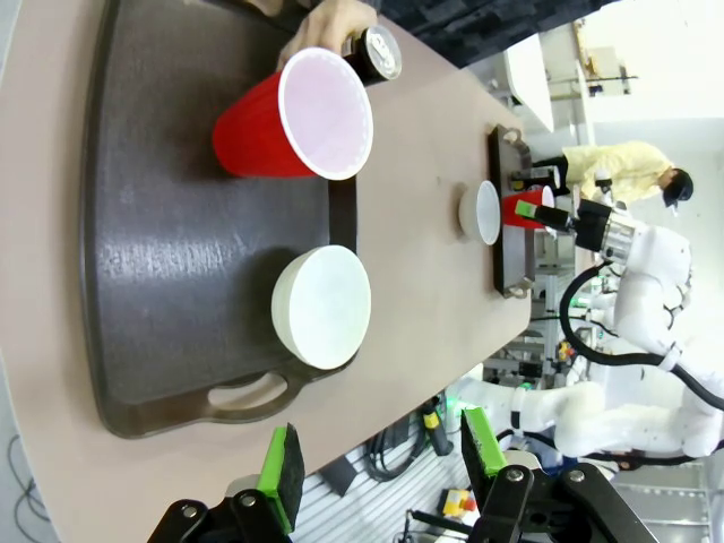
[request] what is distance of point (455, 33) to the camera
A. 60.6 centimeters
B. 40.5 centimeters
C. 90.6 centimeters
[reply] A.
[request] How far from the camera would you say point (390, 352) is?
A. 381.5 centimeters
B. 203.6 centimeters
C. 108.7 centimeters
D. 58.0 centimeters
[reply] D.
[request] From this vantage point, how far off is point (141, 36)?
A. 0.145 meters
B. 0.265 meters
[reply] B.
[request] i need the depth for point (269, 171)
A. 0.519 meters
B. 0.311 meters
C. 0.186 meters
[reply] B.
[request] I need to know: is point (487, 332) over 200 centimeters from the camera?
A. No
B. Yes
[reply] A.
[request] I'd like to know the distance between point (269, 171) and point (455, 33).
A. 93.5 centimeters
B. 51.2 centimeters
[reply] B.
